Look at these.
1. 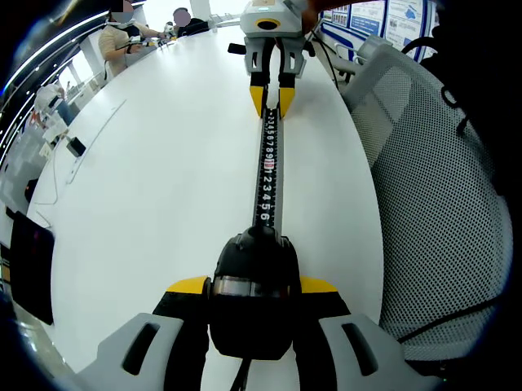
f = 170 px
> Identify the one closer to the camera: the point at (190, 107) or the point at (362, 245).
point at (362, 245)
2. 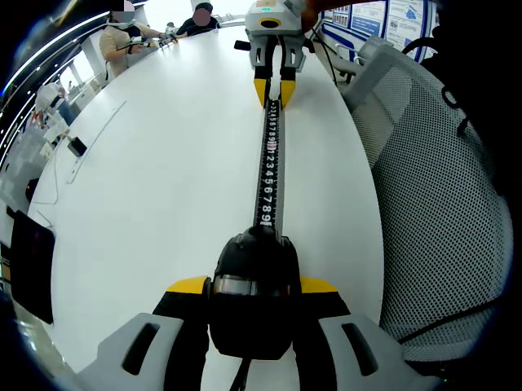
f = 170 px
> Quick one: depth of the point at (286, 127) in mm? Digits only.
235
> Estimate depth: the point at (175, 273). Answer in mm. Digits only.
153
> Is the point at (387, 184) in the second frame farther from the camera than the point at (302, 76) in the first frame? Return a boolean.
false
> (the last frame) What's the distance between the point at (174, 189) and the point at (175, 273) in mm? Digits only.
102
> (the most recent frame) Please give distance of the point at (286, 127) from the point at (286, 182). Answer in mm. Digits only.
95
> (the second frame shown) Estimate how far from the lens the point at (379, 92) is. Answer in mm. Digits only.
207
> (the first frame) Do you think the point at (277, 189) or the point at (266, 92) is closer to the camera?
point at (277, 189)
